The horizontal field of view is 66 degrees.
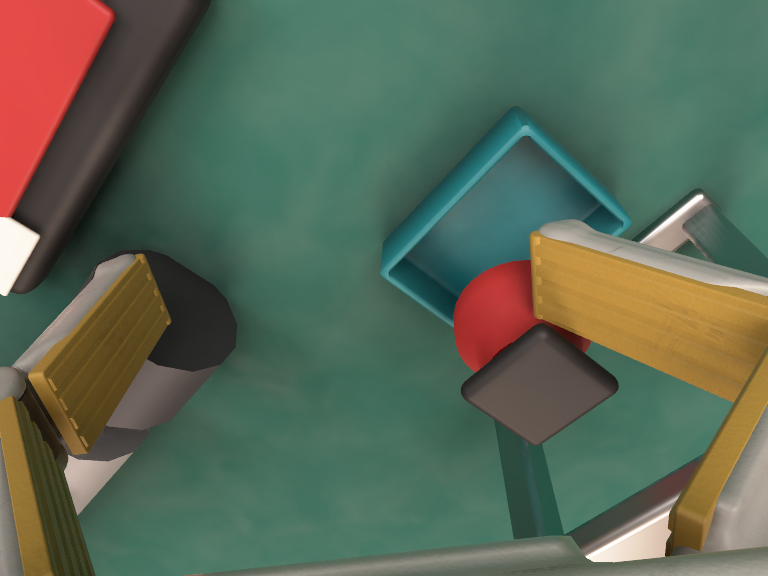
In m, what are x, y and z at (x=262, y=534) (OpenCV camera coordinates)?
(-0.072, 0.146, 0.350)

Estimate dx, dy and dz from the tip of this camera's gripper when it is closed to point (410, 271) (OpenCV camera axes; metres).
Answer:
(0.014, 0.001, 0.063)

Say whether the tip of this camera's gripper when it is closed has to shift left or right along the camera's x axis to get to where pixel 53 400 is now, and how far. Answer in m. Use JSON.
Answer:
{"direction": "left", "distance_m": 0.069}

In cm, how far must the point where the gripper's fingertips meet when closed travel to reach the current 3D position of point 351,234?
6.9

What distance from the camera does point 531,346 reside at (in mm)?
142

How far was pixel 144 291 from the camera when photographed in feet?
0.561

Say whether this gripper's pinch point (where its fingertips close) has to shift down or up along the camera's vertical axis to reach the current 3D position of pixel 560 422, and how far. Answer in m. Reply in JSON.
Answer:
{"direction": "down", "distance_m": 0.043}

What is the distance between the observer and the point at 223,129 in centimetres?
21.7

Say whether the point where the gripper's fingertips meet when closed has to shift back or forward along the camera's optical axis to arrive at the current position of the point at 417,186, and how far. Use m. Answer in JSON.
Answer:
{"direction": "forward", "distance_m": 0.054}

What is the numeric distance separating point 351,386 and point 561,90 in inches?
6.29

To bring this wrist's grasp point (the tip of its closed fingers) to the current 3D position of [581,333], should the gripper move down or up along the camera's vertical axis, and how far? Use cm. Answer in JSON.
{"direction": "down", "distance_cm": 1.9}

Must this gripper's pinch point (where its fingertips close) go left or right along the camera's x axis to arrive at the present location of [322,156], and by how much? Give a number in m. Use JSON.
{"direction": "left", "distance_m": 0.019}

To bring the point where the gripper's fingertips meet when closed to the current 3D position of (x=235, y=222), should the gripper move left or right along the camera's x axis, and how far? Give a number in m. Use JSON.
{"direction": "left", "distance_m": 0.056}

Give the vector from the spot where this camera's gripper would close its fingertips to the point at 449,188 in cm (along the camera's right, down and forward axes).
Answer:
(2.7, -2.8, 3.8)

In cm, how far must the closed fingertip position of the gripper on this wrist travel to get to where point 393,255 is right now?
4.6

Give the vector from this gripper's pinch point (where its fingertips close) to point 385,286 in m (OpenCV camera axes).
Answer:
(0.004, 0.007, 0.080)

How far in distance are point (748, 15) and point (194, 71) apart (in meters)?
0.184

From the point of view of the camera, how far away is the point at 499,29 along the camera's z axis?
19.5 centimetres

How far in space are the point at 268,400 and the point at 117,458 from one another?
0.233 ft

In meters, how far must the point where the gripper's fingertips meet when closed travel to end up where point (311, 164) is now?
0.068
